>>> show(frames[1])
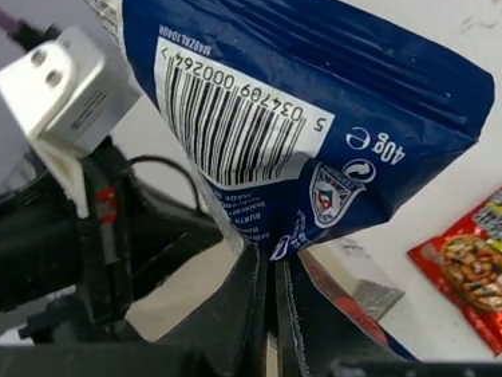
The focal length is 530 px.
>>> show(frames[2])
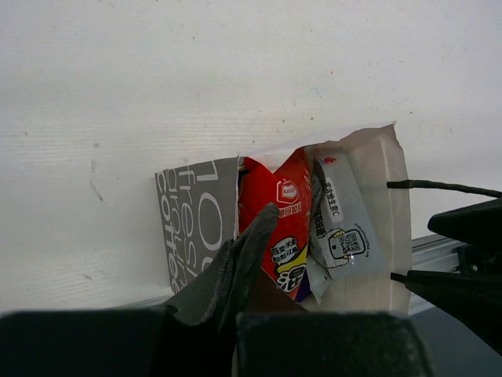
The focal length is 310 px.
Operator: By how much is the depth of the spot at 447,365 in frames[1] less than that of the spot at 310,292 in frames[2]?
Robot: 18.9 cm.
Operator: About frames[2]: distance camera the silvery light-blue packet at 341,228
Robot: 20.2 cm.
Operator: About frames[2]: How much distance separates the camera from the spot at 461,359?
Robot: 49.2 cm.
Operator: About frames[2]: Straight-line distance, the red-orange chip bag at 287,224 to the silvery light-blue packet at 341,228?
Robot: 6.0 cm.
